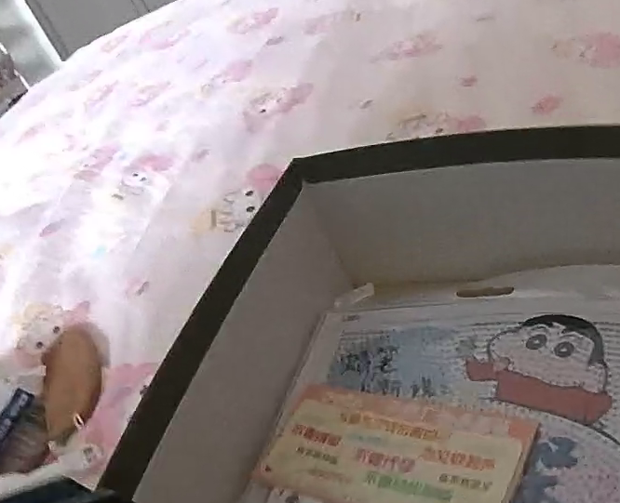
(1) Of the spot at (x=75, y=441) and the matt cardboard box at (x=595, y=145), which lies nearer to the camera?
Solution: The matt cardboard box at (x=595, y=145) sits closer.
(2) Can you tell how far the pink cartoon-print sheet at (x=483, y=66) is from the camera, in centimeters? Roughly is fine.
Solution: About 51 centimeters.
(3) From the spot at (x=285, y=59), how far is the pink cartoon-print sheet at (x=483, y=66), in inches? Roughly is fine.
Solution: I'd say 10 inches.
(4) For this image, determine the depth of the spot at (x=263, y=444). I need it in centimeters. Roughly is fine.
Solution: Approximately 24 centimeters.
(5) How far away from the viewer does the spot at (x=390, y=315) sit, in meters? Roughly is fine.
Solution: Approximately 0.27 meters.
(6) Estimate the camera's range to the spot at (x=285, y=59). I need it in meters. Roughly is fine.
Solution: Its depth is about 0.68 meters.
